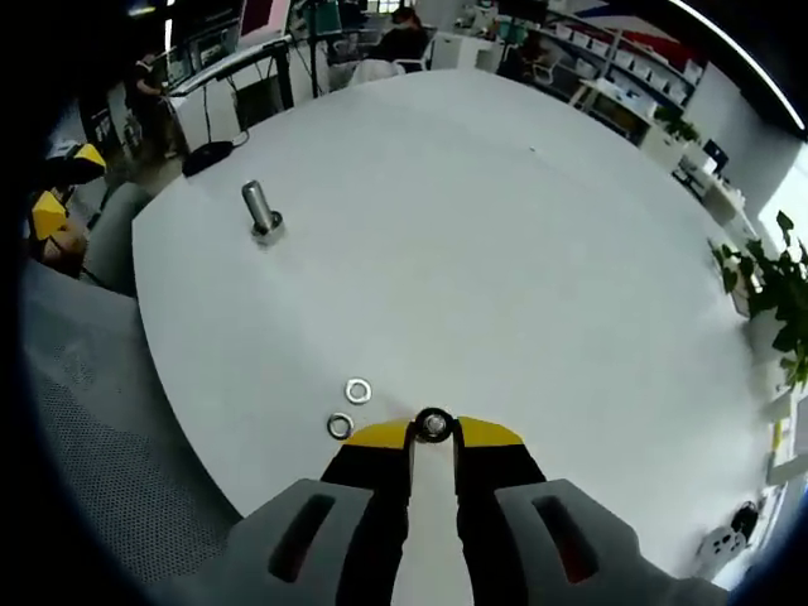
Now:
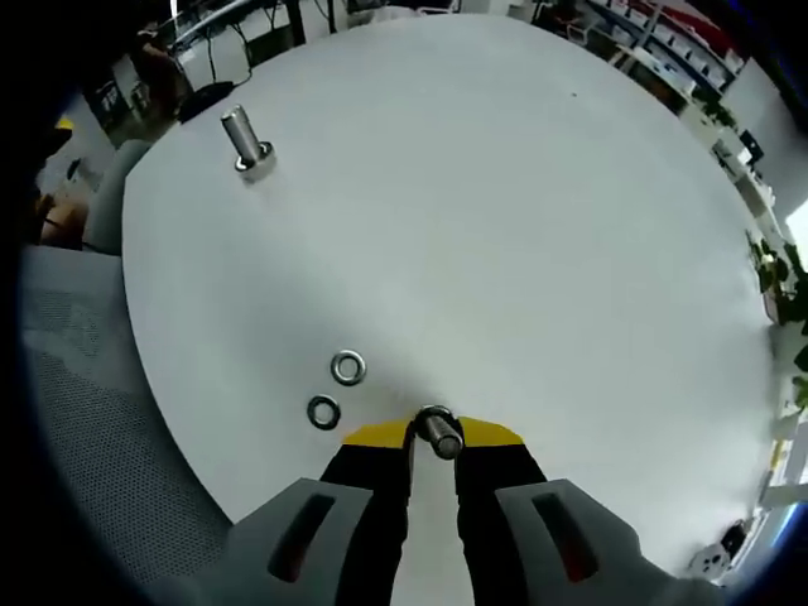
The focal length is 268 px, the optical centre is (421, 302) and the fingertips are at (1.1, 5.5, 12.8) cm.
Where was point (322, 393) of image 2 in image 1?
[337, 412]
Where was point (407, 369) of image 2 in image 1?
[409, 389]
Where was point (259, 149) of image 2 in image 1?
[271, 219]
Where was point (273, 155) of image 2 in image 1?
[283, 223]
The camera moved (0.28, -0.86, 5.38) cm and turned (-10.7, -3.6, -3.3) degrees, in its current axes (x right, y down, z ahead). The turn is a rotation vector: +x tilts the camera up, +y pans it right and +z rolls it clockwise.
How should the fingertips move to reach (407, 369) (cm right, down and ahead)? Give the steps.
In image 1: (409, 389)
Lens distortion: too large to triangulate
Depth by eye ≈ 13.9 cm
Right of the camera = (x - centre x) · depth / focal length = (407 - 421) · 13.9 / 268 = -0.7 cm
Down from the camera = (y - centre y) · depth / focal length = (369 - 302) · 13.9 / 268 = 3.5 cm
From the fingertips = (right, down, depth) - fingertips = (-0.7, 3.5, 13.9) - (1.1, 5.5, 12.8) = (-1.8, -2.0, 1.1) cm
Between the fingers? no
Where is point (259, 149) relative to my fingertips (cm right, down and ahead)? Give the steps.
In image 1: (271, 219)
Lens distortion: too large to triangulate
Depth by eye ≈ 15.9 cm
Right of the camera ≈ -13.0 cm
Down from the camera ≈ -12.2 cm
From the fingertips = (right, down, depth) - fingertips = (-13.0, -12.2, 15.9) - (1.1, 5.5, 12.8) = (-14.1, -17.7, 3.1) cm
Between the fingers? no
